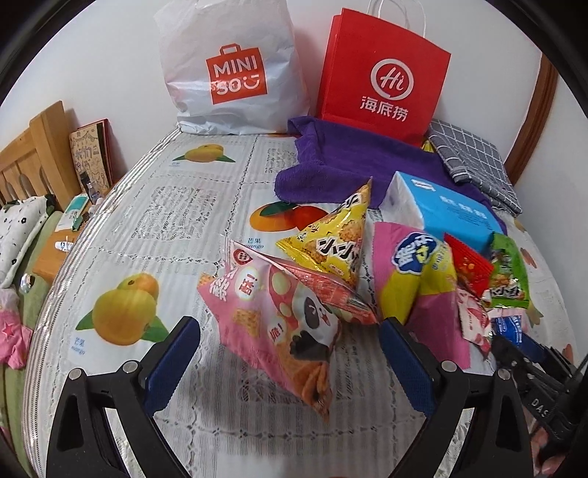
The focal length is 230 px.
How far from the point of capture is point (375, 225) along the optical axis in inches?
7.46

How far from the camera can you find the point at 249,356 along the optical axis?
3.98 inches

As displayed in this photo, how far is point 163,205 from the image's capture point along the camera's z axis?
0.678 ft

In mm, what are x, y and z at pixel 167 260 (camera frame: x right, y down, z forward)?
(-100, 4, 166)

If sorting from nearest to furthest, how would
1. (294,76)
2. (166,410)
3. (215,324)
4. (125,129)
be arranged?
1. (166,410)
2. (215,324)
3. (294,76)
4. (125,129)

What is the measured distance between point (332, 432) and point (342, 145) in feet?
1.308

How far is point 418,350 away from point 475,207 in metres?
0.219

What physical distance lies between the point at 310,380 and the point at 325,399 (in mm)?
11

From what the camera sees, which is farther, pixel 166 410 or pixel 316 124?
pixel 316 124

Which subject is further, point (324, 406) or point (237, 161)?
point (237, 161)

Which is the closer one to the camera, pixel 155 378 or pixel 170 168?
pixel 155 378

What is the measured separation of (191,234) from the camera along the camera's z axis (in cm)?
18.7

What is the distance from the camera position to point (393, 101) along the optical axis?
0.313 meters

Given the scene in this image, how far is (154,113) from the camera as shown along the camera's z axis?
1.327ft

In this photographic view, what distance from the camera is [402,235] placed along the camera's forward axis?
15.8 centimetres

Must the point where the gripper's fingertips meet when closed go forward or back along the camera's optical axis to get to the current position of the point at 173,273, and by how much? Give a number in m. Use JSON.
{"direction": "forward", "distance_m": 0.029}

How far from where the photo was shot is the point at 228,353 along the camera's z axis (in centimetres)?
12.7

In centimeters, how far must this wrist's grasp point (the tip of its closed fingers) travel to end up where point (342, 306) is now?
3.3

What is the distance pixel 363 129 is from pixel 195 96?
12.06 inches

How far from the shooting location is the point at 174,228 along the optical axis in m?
0.188

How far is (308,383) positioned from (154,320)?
114mm

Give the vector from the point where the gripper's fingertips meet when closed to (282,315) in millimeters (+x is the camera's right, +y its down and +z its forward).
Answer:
(-3, -9, -38)

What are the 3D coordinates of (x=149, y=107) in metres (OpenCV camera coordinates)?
(-0.349, -0.367, 0.389)

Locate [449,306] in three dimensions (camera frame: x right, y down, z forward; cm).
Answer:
(10.2, 3.3, 11.6)

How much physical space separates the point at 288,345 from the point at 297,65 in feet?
1.273

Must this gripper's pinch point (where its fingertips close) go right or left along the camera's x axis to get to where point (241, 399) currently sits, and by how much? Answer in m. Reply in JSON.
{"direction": "left", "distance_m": 0.028}

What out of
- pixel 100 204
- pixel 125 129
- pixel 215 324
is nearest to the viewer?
pixel 215 324
